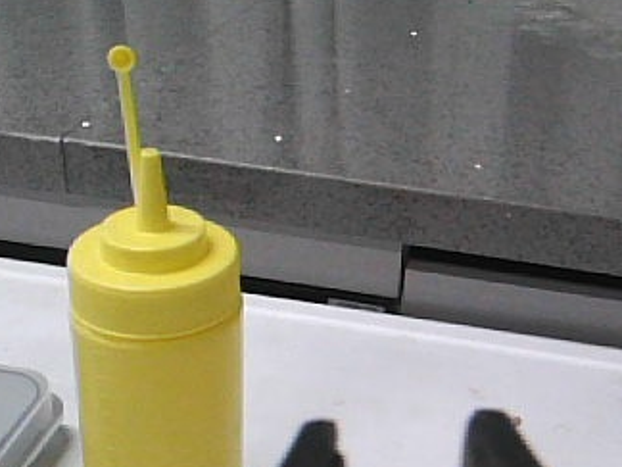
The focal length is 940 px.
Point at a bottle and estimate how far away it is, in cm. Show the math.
Location: (158, 268)
Edges: (74, 336), (241, 329)
Apparent size = sqrt((241 - 74)^2 + (336 - 329)^2) = 167 px
Physical size ≈ 5.8 cm
Distance = focal length * physical size / apparent size = 940 * 5.8 / 167 = 32.6 cm
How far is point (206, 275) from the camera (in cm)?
33.4
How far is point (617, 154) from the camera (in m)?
0.655
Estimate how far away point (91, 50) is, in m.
0.767
